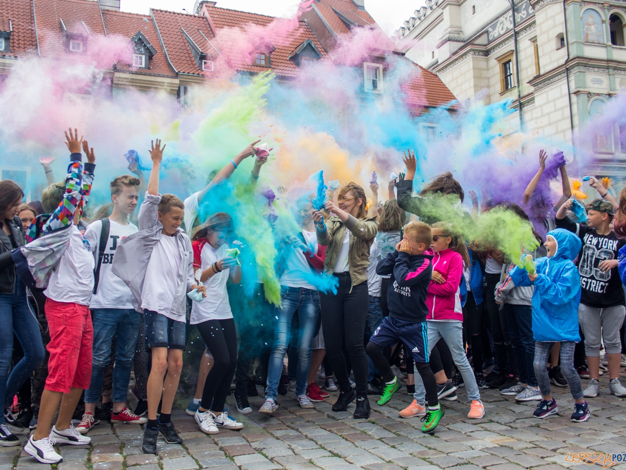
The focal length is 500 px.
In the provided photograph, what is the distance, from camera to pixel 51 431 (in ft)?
11.8

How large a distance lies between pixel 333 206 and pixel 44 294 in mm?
2283

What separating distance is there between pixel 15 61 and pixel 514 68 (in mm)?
20556

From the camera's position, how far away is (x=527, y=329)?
197 inches

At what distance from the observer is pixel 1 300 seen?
3528 mm

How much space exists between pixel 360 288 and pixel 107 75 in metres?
7.36

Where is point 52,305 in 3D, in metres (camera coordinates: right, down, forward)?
(-1.80, 0.48, 3.41)

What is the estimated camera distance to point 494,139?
7.59 metres

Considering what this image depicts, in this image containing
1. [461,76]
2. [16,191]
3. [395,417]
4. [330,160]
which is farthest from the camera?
[461,76]

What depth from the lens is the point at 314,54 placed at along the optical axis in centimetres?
1011

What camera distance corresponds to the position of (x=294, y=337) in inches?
197

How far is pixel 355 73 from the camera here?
32.6 feet

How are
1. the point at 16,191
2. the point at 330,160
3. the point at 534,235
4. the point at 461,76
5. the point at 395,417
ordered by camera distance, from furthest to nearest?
the point at 461,76 > the point at 330,160 > the point at 534,235 > the point at 395,417 > the point at 16,191

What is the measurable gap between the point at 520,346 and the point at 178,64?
28.4 feet

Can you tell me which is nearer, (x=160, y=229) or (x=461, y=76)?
(x=160, y=229)

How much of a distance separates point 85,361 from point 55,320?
15.9 inches

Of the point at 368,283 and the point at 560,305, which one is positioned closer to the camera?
the point at 560,305

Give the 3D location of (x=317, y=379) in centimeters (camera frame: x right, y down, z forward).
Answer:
(6, 171, 594)

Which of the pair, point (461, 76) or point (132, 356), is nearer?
point (132, 356)

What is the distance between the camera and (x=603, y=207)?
5.16 metres

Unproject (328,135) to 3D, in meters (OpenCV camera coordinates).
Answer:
(0.25, -1.59, 8.02)

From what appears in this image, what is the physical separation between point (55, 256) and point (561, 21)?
2165 centimetres

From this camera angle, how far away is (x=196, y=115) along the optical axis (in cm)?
537
